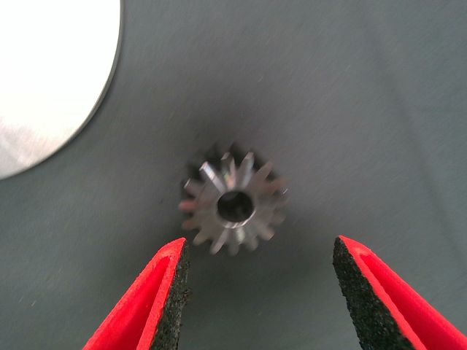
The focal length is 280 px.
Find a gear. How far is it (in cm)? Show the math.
Pixel: (244, 218)
Edge pixels: (180, 203), (284, 203)
Apparent size = 284 - 180 = 104 px
Physical size ≈ 4.1 cm
Depth = focal length · physical size / apparent size = 280 · 4.1 / 104 = 11.0 cm
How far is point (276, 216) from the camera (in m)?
0.117
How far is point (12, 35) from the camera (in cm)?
9.1
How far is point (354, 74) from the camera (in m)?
0.129
